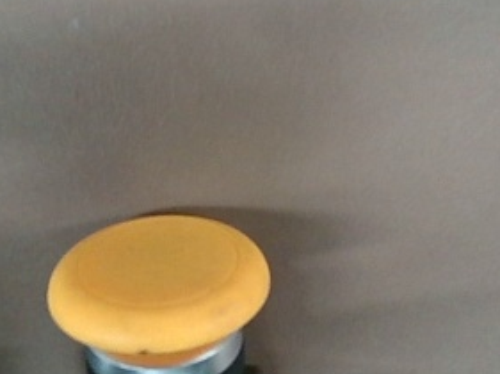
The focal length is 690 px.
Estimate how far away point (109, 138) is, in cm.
13.6
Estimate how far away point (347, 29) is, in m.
0.127
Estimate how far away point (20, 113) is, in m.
0.136
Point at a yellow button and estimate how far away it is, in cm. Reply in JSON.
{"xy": [162, 284], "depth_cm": 11.8}
